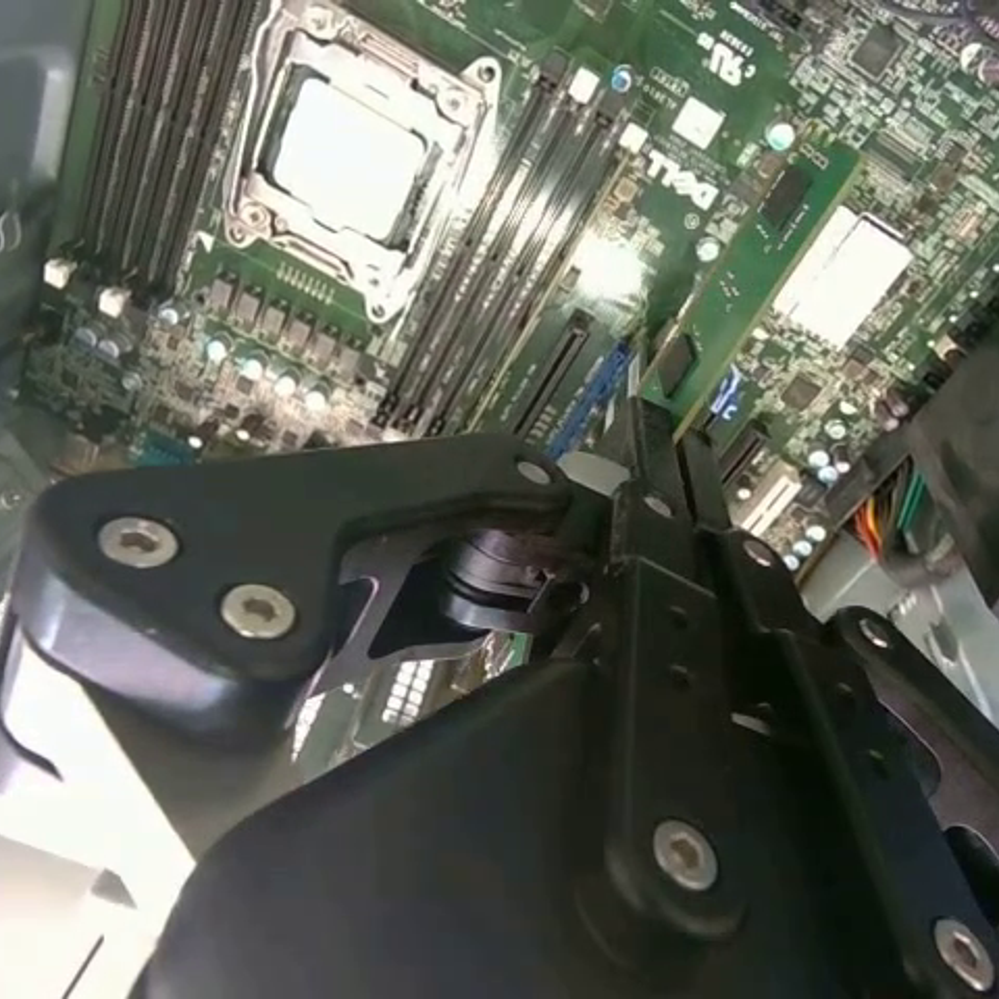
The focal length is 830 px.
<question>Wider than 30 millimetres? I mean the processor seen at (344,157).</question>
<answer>yes</answer>
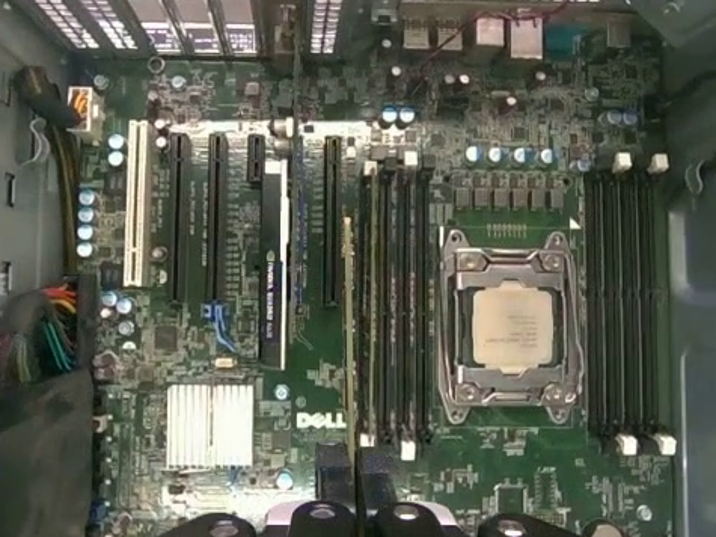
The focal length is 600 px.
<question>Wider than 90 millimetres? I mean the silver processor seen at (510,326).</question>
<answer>no</answer>
